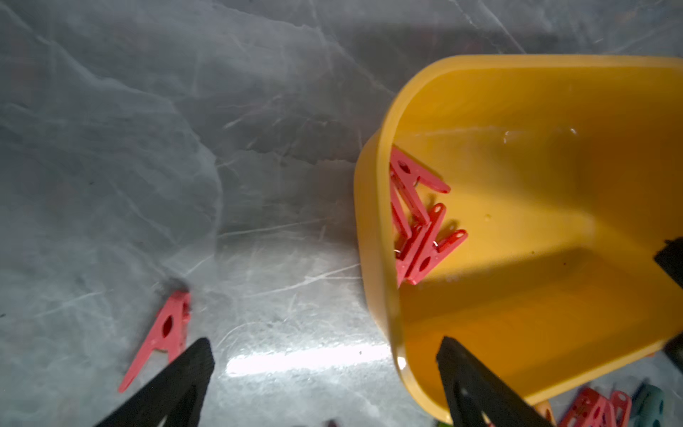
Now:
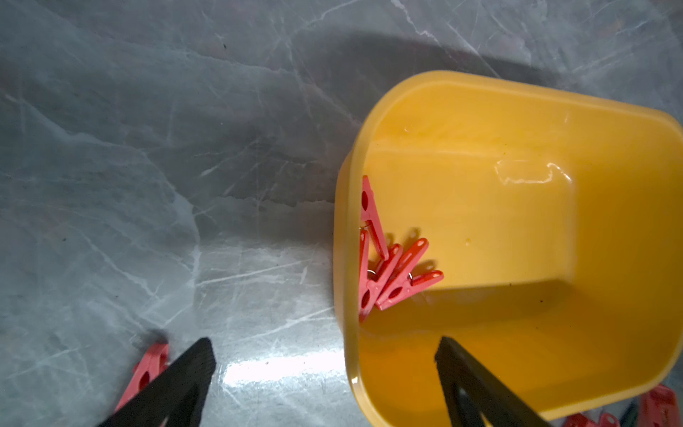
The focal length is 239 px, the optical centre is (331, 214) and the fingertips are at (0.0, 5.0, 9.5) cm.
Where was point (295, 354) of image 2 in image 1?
[312, 312]
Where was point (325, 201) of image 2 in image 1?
[345, 161]
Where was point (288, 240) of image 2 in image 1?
[308, 197]
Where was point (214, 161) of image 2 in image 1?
[238, 114]
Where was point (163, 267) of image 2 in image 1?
[186, 216]
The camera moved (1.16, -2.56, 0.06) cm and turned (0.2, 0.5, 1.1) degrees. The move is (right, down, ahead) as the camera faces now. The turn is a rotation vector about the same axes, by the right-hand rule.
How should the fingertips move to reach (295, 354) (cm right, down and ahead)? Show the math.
Match in image 1: (312, 312)
Lens distortion: small
Without the rotation = (312, 312) rotated by (-0.2, -0.5, -1.1) degrees = (312, 313)
Shift in y = 313 - 354 = -41 px
Pixels from centre = 313 - 214 = 99 px
Depth = (focal length × move down - pixels from centre × move ahead) / shift = (239 × (-2.56) - 99 × 0.06) / (-41) = (-611.84 - 5.94) / (-41) = -617.78 / (-41) = 15.1 cm
Right of the camera ≈ -2.3 cm
Down from the camera ≈ 8.3 cm
Offset = (right, down, depth) - fingertips = (-2.3, 8.3, 15.1) - (0.0, 5.0, 9.5) = (-2.3, 3.3, 5.6) cm
Would closing now pinch that exact spot? no
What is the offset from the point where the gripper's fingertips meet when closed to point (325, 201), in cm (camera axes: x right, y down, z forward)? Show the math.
Match in image 1: (345, 161)
Lens distortion: small
Without the rotation = (345, 161) rotated by (-0.2, -0.5, -1.1) degrees = (342, 162)
Shift in y = 162 - 201 = -39 px
Pixels from centre = 162 - 214 = -52 px
Depth = (focal length × move down - pixels from centre × move ahead) / shift = (239 × (-2.56) - (-52) × 0.06) / (-39) = (-611.84 - (-3.12)) / (-39) = -608.72 / (-39) = 15.6 cm
Right of the camera = (x - centre x) × depth / focal length = (325 - 331) × 15.6 / 239 = -0.4 cm
Down from the camera = (y - centre y) × depth / focal length = (201 - 214) × 15.6 / 239 = -0.8 cm
Offset = (right, down, depth) - fingertips = (-0.4, -0.8, 15.6) - (0.0, 5.0, 9.5) = (-0.4, -5.8, 6.1) cm
Would closing now pinch that exact spot? no
